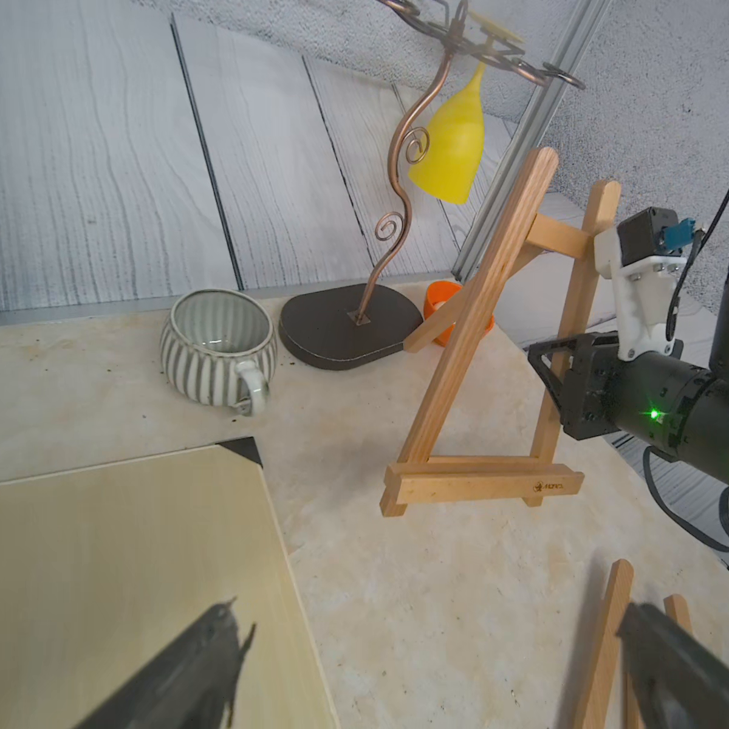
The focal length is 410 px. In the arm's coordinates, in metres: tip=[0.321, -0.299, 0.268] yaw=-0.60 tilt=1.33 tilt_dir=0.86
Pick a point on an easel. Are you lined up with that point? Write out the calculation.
Easel: at (468, 328)
Spot straight below the gripper: below the image
Gap right in the image ≈ 0.055 m
Gap up in the image ≈ 0.198 m
Image right, in the arm's axes = (cos(yaw), sin(yaw)) = (cos(-0.60), sin(-0.60)) = (0.825, -0.565)
Image up, in the arm's axes = (-sin(yaw), cos(yaw)) = (0.565, 0.825)
Move = gap right × image right + gap up × image up = 0.055 × (0.825, -0.565) + 0.198 × (0.565, 0.825) = (0.157, 0.132) m
Target = tip + move = (0.321, -0.299) + (0.157, 0.132) = (0.478, -0.167) m
Length of the move = √(0.157² + 0.132²) = 0.205 m
Lined up (within 0.02 m)? 0.205 ≥ 0.02, so no
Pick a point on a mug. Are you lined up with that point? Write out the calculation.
Mug: at (214, 353)
Spot straight below the gripper: below the image
Gap right in the image ≈ -0.118 m
Gap up in the image ≈ 0.239 m
Image right, in the arm's axes = (cos(yaw), sin(yaw)) = (cos(-0.60), sin(-0.60)) = (0.825, -0.565)
Image up, in the arm's axes = (-sin(yaw), cos(yaw)) = (0.565, 0.825)
Move = gap right × image right + gap up × image up = -0.118 × (0.825, -0.565) + 0.239 × (0.565, 0.825) = (0.038, 0.264) m
Target = tip + move = (0.321, -0.299) + (0.038, 0.264) = (0.359, -0.035) m
Length of the move = √(0.038² + 0.264²) = 0.267 m
Lined up (within 0.02 m)? 0.267 ≥ 0.02, so no
